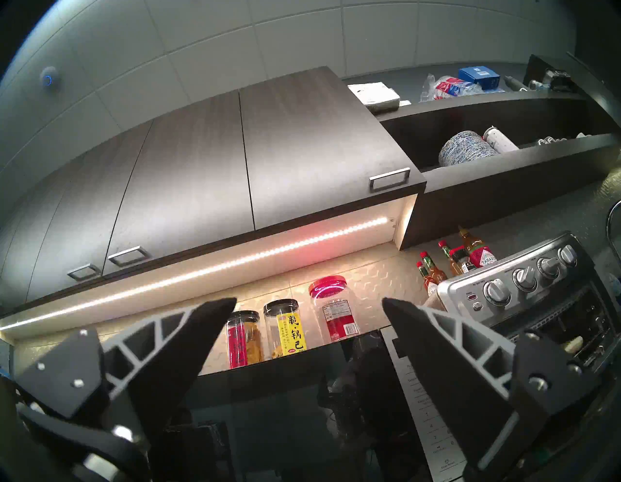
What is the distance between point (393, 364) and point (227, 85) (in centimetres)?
195.3

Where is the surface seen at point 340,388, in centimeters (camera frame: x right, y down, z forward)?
(4.7, 21.9, 32.8)

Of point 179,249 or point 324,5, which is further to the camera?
point 324,5

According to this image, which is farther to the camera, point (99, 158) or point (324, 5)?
point (324, 5)

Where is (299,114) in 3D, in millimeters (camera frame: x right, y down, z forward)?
(-34, -457, 833)

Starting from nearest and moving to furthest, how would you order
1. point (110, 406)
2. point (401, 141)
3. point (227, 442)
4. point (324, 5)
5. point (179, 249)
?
1. point (110, 406)
2. point (227, 442)
3. point (179, 249)
4. point (401, 141)
5. point (324, 5)

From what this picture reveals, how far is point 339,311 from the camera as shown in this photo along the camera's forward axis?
62.9 centimetres

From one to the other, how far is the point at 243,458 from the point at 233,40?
1997mm

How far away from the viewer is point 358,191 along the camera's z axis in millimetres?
595

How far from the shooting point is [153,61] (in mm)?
1304

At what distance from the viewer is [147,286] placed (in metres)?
0.70

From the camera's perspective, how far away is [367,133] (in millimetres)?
719

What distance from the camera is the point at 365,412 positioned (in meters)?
0.31

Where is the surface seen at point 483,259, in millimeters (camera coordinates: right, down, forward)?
(486, 55, 609)

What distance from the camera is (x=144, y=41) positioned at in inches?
46.61

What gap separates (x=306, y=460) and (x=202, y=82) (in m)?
2.04

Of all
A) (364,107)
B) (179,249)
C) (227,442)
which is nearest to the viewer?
(227,442)

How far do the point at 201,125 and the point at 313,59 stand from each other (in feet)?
3.92

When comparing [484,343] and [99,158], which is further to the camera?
[99,158]

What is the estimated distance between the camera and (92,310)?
2.372 ft

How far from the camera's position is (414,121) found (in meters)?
0.85

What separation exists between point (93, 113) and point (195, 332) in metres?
2.29

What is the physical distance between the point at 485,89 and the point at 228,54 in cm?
157.8
